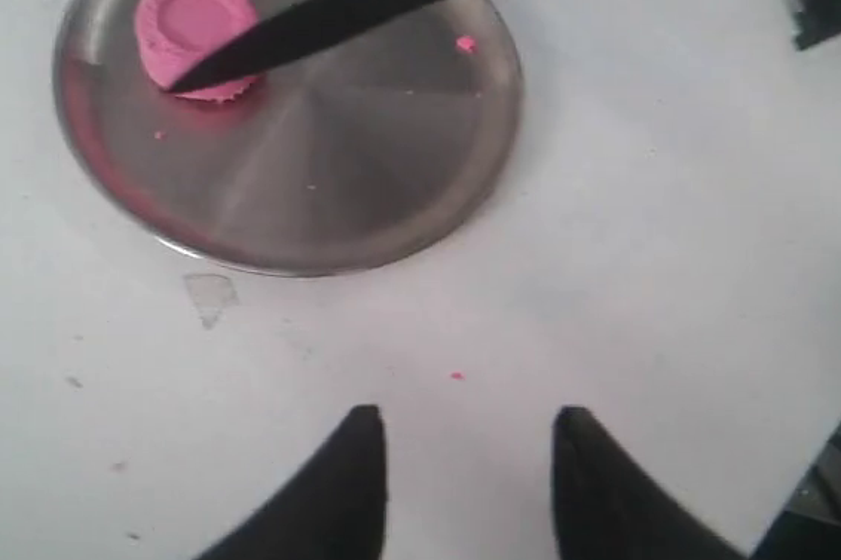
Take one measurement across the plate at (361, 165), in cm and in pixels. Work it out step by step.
True size ≈ 25.4 cm
Edge pixels: (55, 109), (520, 109)
Size in the image = 520 − 55 = 465 px
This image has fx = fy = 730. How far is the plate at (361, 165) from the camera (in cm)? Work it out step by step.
Depth = focal length × true size / size in the image = 730 × 25.4 / 465 = 39.9 cm
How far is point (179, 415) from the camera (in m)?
0.347
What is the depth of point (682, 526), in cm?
9.5
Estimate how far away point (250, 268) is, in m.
0.367
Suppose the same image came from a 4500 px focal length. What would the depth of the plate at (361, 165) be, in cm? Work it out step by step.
Depth = focal length × true size / size in the image = 4500 × 25.4 / 465 = 245.8 cm
